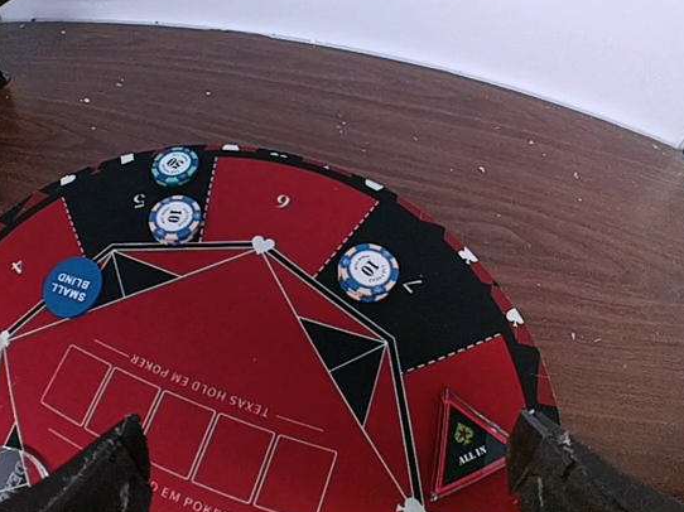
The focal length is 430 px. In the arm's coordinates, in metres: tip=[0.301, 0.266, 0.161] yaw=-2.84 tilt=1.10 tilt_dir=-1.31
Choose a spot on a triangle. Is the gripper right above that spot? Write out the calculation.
Triangle: pixel (337, 347)
Going straight down, the gripper lands at: (314, 486)
Gap right in the image ≈ 0.013 m
Gap up in the image ≈ 0.087 m
Image right, in the arm's axes = (cos(yaw), sin(yaw)) = (cos(-2.84), sin(-2.84)) = (-0.955, -0.297)
Image up, in the arm's axes = (-sin(yaw), cos(yaw)) = (0.297, -0.955)
Move = gap right · image right + gap up · image up = 0.013 · (-0.955, -0.297) + 0.087 · (0.297, -0.955) = (0.013, -0.087) m
New position = tip + move = (0.301, 0.266) + (0.013, -0.087) = (0.314, 0.179) m
Length of the move = √(0.013² + (-0.087)²) = 0.088 m
Lined up (within 0.02 m)? 0.088 ≥ 0.02, so no
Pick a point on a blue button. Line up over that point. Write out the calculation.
Blue button: pixel (73, 284)
Going straight down, the gripper lands at: (314, 486)
Gap right in the image ≈ -0.173 m
Gap up in the image ≈ 0.118 m
Image right, in the arm's axes = (cos(yaw), sin(yaw)) = (cos(-2.84), sin(-2.84)) = (-0.955, -0.297)
Image up, in the arm's axes = (-sin(yaw), cos(yaw)) = (0.297, -0.955)
Move = gap right · image right + gap up · image up = -0.173 · (-0.955, -0.297) + 0.118 · (0.297, -0.955) = (0.200, -0.061) m
New position = tip + move = (0.301, 0.266) + (0.200, -0.061) = (0.501, 0.205) m
Length of the move = √(0.200² + (-0.061)²) = 0.209 m
Lined up before moving (within 0.02 m)? 0.209 ≥ 0.02, so no
